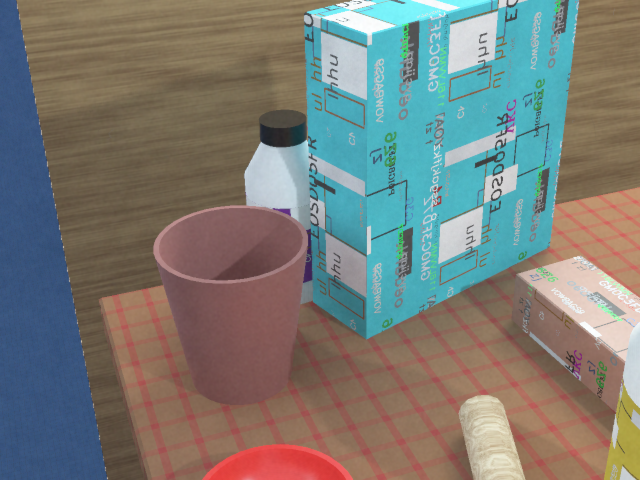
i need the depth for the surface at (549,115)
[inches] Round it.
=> about 24 inches
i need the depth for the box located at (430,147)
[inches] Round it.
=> about 21 inches
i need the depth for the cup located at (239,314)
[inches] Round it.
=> about 19 inches
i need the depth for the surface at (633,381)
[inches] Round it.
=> about 14 inches
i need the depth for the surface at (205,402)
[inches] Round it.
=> about 21 inches
